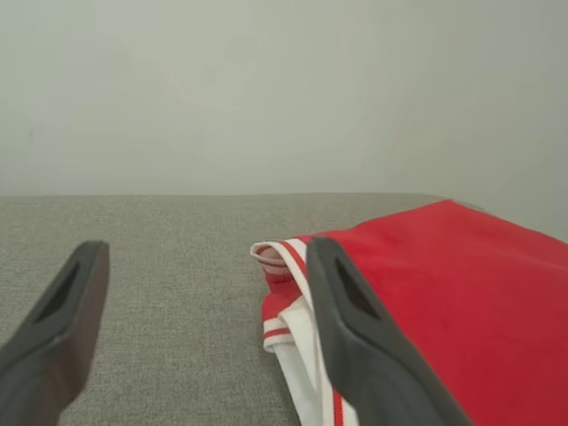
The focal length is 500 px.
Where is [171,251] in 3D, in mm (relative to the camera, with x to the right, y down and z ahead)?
(-74, 25, 321)

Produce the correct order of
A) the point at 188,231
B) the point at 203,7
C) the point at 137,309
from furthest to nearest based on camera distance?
the point at 203,7 > the point at 188,231 > the point at 137,309

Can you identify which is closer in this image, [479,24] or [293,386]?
[293,386]

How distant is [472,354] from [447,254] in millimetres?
57

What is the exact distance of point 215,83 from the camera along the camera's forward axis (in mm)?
505

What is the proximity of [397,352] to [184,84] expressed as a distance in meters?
0.459

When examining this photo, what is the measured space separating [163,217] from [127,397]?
17.1cm

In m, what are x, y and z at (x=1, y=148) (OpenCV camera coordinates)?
(-0.297, -0.069, 0.497)

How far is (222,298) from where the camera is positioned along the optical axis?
28.4 centimetres

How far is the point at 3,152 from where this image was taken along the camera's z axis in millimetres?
500

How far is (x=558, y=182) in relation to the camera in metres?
0.610

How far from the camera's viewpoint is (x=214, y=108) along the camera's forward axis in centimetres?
51.5

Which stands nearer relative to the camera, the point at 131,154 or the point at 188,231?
the point at 188,231

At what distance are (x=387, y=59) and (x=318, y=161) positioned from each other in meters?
0.123

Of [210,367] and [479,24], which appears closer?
[210,367]

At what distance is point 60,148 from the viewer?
1.665ft

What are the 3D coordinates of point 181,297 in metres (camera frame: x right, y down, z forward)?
(-0.060, 0.049, 0.279)

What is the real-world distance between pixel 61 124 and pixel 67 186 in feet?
0.228

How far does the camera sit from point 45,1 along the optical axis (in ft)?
1.460

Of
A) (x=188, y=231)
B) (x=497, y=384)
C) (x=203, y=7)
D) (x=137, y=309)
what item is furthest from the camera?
(x=203, y=7)

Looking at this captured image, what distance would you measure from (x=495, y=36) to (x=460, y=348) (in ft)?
1.383

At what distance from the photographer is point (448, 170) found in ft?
1.918

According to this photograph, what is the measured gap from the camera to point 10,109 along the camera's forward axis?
482 mm
